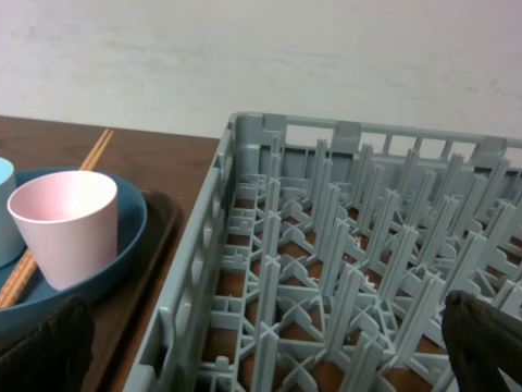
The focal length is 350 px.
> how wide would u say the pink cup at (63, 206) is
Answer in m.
0.071
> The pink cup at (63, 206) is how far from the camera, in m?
0.304
